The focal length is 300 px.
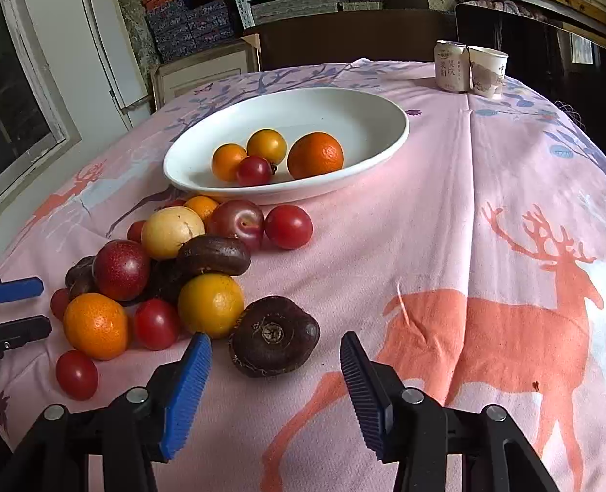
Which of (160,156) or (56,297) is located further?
(160,156)

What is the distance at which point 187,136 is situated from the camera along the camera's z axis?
0.328 meters

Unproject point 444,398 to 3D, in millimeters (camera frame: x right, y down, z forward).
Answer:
(66, 67, 112)

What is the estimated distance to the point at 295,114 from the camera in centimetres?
37.0

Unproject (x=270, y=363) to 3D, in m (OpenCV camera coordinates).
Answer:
(-0.014, 0.054, 0.130)

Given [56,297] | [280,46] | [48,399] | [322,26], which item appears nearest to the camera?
[48,399]

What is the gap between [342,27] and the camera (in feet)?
3.309

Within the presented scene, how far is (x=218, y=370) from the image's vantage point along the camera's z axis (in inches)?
5.67

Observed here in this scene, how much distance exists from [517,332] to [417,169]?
171mm

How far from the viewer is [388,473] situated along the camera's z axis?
0.299 ft

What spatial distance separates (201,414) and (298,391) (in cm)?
5.0

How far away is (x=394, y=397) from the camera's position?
7.5cm

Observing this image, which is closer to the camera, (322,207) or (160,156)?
(322,207)

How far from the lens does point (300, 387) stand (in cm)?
13.1

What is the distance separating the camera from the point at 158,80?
1.307 meters

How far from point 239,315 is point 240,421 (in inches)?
2.17

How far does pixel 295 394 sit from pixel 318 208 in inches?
5.74

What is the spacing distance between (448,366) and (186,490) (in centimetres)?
13.4

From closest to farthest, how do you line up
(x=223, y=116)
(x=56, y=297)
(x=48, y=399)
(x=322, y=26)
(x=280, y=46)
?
(x=48, y=399)
(x=56, y=297)
(x=223, y=116)
(x=322, y=26)
(x=280, y=46)

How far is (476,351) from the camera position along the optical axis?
0.126 m

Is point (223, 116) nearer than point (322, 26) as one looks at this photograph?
Yes

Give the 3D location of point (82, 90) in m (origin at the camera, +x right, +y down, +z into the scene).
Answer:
(-1.034, -0.779, 1.003)

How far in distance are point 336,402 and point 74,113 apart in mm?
1566
